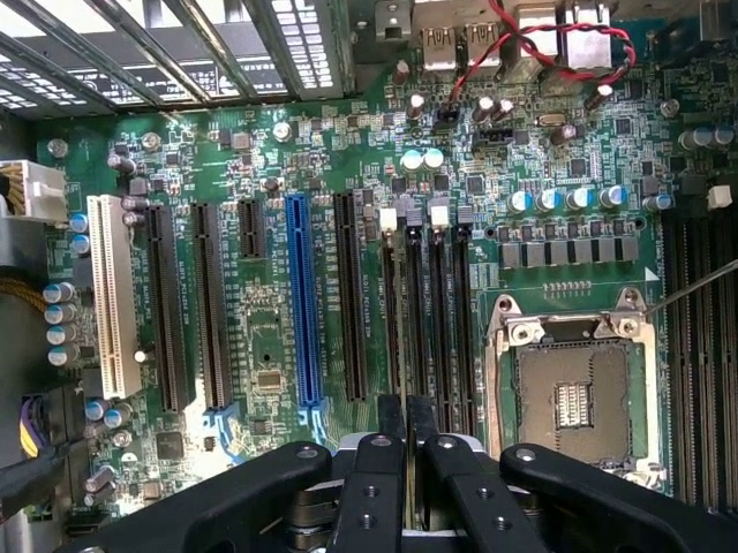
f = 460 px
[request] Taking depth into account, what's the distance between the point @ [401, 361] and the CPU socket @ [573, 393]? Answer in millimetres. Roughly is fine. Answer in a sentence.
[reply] I get 79 mm.
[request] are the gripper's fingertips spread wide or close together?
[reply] close together
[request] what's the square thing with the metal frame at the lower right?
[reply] a cpu socket
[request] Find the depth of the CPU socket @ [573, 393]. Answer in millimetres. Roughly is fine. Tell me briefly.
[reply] Maybe 203 mm.
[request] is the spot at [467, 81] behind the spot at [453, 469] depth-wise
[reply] yes
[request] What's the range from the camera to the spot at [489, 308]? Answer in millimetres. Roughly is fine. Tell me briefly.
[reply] About 204 mm from the camera.
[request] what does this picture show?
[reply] a black gripper reaching over a green computer motherboard with lots of slots, capacitors and ports.
